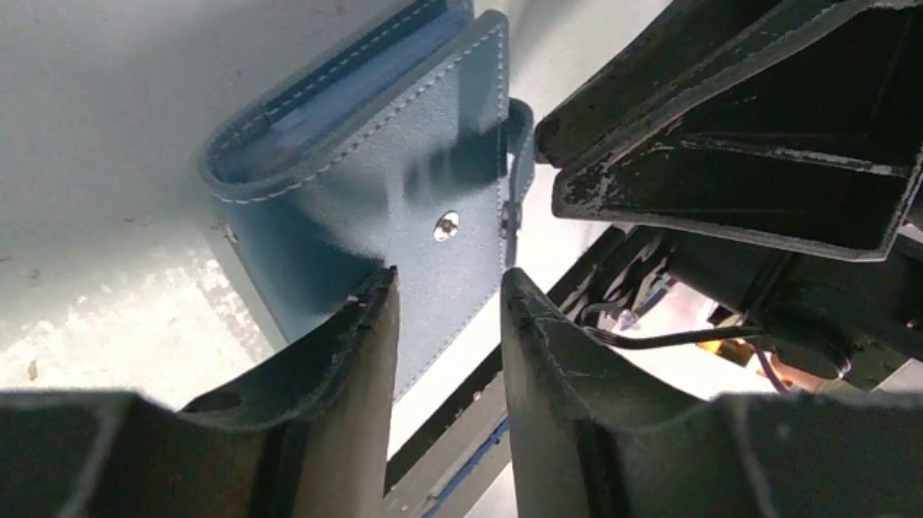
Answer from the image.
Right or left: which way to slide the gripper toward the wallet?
left
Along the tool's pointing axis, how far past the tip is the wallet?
0.5 cm
